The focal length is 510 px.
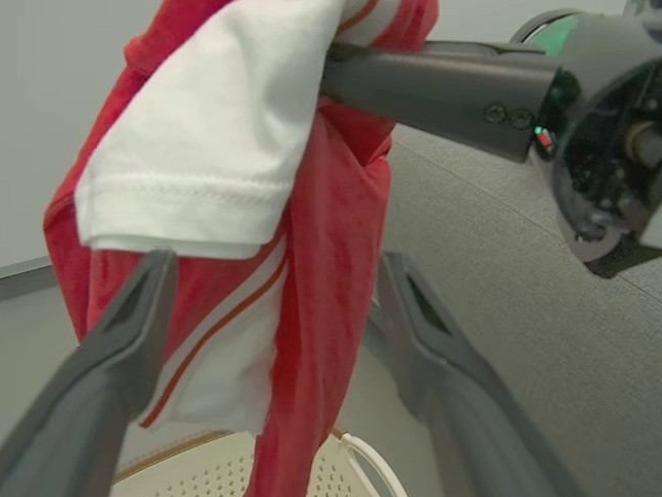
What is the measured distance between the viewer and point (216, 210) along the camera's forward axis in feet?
0.409

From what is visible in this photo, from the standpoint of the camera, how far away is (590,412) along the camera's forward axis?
483 millimetres

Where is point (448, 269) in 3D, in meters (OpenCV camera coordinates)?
(0.127, 0.022, 0.582)

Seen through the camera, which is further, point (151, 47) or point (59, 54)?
point (59, 54)

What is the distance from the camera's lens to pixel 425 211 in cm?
60.3

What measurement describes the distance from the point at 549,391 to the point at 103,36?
702mm

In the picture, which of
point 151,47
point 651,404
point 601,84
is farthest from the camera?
point 651,404

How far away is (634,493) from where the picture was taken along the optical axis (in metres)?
0.472

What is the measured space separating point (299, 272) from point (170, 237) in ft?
0.162

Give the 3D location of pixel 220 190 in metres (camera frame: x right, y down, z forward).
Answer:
(-0.028, -0.015, 0.124)

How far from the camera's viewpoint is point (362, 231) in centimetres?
16.7

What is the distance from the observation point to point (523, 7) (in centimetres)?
113.6

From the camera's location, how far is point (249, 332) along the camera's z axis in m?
0.174

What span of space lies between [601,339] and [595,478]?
0.136 metres

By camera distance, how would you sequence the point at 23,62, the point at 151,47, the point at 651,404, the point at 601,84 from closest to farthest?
the point at 601,84 < the point at 151,47 < the point at 651,404 < the point at 23,62

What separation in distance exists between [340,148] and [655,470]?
0.455 m

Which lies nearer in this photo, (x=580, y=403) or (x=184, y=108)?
(x=184, y=108)

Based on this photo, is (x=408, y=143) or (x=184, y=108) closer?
(x=184, y=108)

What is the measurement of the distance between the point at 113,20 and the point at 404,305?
732 mm

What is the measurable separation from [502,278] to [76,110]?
2.019 feet

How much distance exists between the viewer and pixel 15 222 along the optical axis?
72.4 centimetres

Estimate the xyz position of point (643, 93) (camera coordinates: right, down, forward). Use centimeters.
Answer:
(6.6, -3.3, 11.4)

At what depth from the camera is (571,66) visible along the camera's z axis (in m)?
0.121
